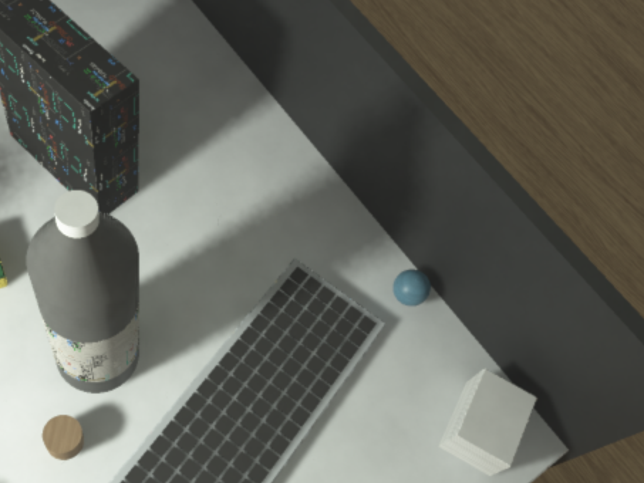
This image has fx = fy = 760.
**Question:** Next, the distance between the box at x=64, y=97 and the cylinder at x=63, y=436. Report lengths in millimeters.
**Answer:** 325

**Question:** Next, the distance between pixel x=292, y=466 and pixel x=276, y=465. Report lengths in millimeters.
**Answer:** 24

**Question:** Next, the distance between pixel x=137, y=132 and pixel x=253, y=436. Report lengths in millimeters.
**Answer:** 339

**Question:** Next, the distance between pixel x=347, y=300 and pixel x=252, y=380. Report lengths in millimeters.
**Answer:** 148

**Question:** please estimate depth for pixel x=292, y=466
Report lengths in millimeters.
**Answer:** 777

